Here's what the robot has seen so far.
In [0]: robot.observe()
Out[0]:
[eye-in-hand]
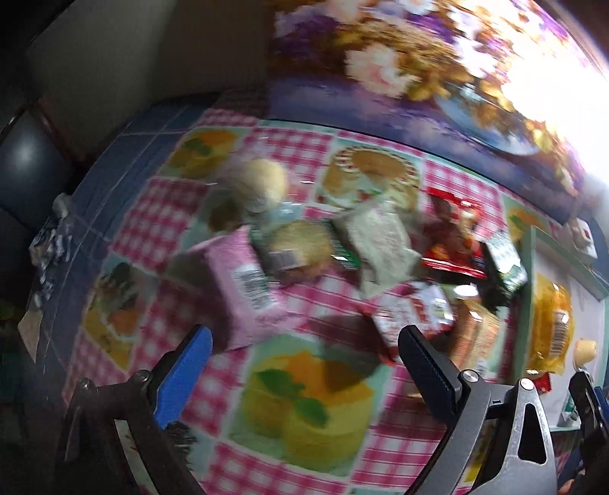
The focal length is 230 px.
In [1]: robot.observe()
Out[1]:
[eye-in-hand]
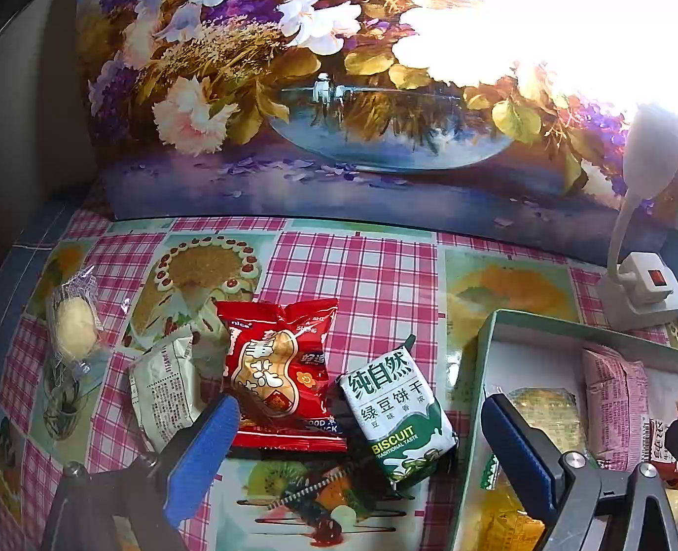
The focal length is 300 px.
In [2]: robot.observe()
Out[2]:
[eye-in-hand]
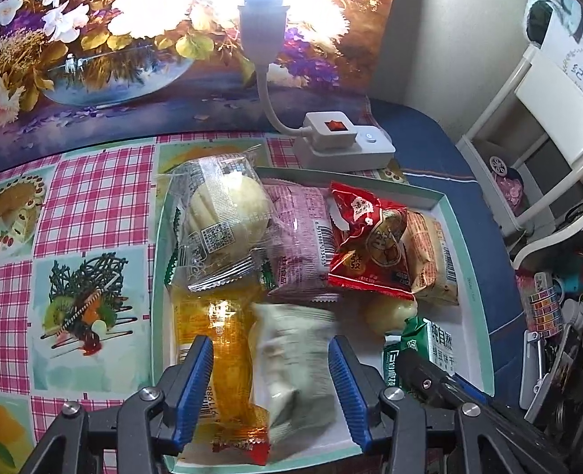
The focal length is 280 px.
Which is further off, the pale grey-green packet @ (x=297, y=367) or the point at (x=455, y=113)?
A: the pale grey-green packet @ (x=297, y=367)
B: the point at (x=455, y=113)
B

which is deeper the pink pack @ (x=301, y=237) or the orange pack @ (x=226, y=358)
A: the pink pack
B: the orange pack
A

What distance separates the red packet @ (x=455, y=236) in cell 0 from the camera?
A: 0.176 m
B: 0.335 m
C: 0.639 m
A

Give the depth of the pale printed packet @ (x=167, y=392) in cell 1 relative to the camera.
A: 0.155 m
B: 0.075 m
A

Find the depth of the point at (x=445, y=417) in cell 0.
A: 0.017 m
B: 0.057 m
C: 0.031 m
B

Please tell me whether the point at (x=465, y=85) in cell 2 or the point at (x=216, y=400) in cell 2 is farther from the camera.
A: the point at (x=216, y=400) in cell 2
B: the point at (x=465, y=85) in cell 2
B

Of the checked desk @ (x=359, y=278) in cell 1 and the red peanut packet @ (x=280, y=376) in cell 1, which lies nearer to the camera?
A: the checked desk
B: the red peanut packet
B

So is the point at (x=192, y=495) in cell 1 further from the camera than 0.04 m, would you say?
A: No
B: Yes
B

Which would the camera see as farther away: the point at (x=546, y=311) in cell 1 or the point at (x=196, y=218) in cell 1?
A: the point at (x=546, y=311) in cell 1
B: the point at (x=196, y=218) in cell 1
B

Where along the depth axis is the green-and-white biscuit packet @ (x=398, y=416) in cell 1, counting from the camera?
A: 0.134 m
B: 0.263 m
A

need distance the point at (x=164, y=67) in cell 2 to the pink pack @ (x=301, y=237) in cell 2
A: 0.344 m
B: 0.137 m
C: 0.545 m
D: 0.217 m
D

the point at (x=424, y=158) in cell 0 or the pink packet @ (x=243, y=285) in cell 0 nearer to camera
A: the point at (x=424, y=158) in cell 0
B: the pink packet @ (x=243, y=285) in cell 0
B

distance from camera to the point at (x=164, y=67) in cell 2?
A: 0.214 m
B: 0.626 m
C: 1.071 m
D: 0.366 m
A

